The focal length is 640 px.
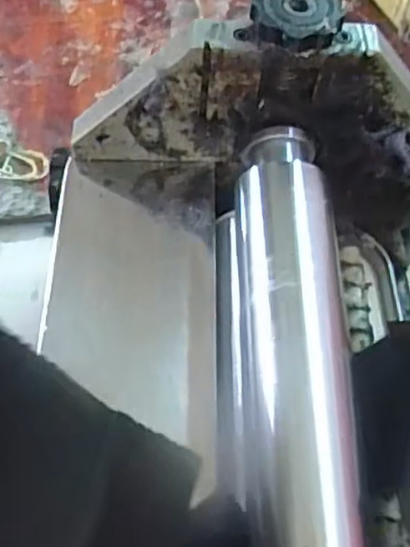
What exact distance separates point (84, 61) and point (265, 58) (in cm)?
34.6

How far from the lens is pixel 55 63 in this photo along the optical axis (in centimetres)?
59.6

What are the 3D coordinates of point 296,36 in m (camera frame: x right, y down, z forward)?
(0.041, -0.105, 0.270)

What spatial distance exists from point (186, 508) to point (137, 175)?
0.196m

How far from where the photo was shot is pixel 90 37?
0.607 metres

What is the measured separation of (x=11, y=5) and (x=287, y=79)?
16.79 inches

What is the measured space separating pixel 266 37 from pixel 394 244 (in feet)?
0.703

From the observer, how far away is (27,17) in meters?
0.620

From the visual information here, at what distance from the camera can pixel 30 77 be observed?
589 millimetres

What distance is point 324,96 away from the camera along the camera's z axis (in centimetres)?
32.0

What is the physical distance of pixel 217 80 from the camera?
1.020 feet

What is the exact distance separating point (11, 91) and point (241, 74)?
0.348m

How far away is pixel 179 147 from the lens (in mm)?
361

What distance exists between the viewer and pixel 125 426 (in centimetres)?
24.5

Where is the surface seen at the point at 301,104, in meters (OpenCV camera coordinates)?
(0.051, -0.089, 0.327)

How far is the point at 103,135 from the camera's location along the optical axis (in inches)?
13.74

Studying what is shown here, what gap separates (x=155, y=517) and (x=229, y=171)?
0.197m

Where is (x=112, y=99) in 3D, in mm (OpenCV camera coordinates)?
(-50, -94, 336)
